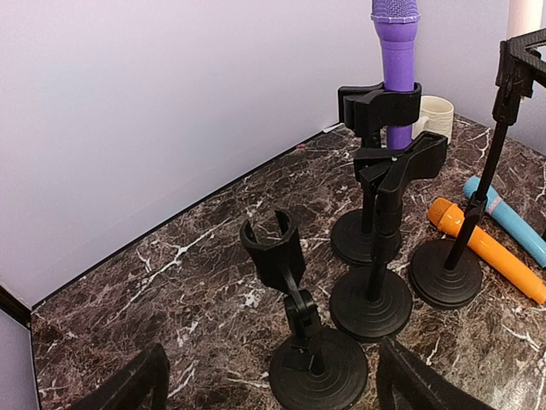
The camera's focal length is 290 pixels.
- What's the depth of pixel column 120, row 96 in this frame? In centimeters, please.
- 41.2 cm
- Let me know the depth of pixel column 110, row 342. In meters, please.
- 0.370 m
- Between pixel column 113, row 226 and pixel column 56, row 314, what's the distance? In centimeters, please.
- 20.7 cm
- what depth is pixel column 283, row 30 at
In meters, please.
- 0.516 m
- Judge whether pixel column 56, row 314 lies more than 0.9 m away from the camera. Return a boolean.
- False
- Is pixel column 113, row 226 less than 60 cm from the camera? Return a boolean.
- True
